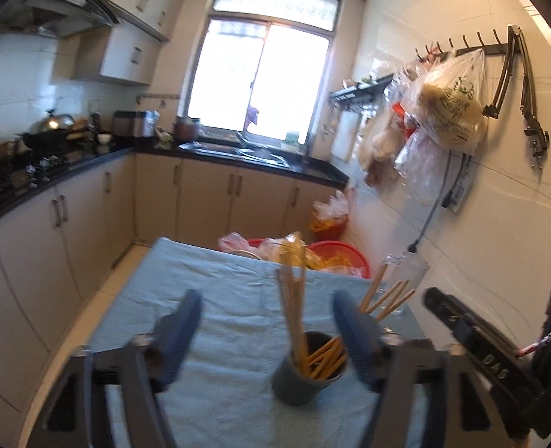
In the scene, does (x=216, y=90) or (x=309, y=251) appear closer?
(x=309, y=251)

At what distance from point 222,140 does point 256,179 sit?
2.099 feet

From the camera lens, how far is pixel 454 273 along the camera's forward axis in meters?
0.513

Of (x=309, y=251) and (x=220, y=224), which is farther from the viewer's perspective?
(x=220, y=224)

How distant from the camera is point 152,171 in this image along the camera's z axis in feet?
4.439

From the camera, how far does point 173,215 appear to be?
4.923ft

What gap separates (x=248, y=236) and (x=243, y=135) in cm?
80.8

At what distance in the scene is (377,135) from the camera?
904 mm

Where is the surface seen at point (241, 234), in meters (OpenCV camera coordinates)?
(-0.230, 0.075, 1.580)

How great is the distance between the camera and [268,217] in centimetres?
153.0

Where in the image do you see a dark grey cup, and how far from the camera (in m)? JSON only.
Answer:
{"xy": [302, 377], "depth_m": 0.228}

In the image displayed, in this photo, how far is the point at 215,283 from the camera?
0.472 m

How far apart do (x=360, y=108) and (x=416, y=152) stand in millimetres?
890

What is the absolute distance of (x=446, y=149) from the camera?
0.571 metres

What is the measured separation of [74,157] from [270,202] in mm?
1228

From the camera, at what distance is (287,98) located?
5.845 feet

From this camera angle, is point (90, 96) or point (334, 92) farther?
point (334, 92)

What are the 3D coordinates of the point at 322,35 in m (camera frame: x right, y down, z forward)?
(0.430, -1.659, 1.516)

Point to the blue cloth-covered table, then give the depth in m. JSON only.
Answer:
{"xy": [209, 290], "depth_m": 0.445}
